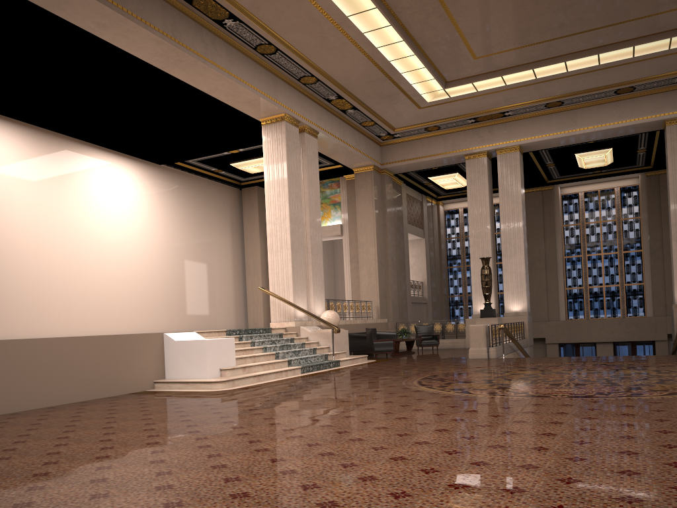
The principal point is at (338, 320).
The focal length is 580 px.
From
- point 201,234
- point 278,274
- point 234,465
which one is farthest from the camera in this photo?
point 201,234

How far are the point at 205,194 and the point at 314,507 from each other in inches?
748

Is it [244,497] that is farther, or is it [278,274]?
[278,274]

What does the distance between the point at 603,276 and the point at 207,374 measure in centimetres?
1959

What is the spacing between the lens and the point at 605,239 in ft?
79.0

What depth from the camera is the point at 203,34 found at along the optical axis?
11.8m

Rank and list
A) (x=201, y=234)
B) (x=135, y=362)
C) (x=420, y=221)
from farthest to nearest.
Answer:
(x=420, y=221), (x=201, y=234), (x=135, y=362)

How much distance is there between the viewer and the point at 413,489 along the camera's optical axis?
3.31 metres

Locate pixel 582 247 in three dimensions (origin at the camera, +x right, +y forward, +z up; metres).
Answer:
(10.25, 24.43, 3.07)

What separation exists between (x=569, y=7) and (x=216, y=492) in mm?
13015

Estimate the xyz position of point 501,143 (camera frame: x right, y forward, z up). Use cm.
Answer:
(518, 1851, 562)

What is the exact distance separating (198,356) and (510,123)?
44.0ft

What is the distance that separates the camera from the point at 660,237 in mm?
22650

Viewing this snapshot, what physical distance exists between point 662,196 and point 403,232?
400 inches

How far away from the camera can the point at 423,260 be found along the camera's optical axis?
81.5 feet

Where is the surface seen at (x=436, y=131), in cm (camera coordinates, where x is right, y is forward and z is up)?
(324, 1935, 630)

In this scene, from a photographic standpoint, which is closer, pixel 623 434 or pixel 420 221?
pixel 623 434

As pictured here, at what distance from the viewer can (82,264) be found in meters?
15.8

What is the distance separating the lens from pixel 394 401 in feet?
23.1

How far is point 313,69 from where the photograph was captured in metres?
14.2

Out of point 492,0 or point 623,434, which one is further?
point 492,0

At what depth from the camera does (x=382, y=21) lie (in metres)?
12.3

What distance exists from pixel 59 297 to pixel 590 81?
1538 centimetres
